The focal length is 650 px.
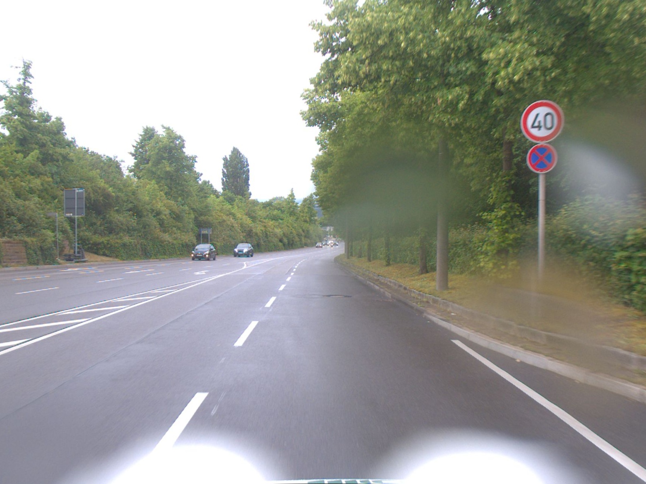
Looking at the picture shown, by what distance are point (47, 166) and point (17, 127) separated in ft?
9.75

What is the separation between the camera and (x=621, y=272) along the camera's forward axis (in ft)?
32.0

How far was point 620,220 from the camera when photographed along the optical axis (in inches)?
362

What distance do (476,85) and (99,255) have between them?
127 ft

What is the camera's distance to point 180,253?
6178cm

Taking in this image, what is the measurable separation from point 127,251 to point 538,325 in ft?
141

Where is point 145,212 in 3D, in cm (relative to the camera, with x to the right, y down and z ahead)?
(-1501, -234, 5510)

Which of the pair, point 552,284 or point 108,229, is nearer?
point 552,284

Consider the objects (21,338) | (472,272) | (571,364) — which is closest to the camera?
(571,364)

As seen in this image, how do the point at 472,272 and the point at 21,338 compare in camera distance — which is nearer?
the point at 21,338

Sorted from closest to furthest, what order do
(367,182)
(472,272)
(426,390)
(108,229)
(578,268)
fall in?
(426,390) < (578,268) < (472,272) < (367,182) < (108,229)

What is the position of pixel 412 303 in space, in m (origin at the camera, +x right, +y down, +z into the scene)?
(2.13, 1.39, 15.46)

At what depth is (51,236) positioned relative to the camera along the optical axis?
35890mm

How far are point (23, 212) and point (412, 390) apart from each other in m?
33.4

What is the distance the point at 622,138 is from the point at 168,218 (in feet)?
174

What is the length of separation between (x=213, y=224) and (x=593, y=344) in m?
71.9

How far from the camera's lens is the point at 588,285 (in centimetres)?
1076

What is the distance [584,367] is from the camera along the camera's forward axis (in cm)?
727

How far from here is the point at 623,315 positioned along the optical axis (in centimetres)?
892

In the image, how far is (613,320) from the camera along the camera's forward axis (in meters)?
8.81

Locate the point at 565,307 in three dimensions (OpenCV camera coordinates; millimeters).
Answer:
(3873, 988, 10381)

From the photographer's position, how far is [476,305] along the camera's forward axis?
1218 centimetres

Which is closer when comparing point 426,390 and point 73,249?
point 426,390
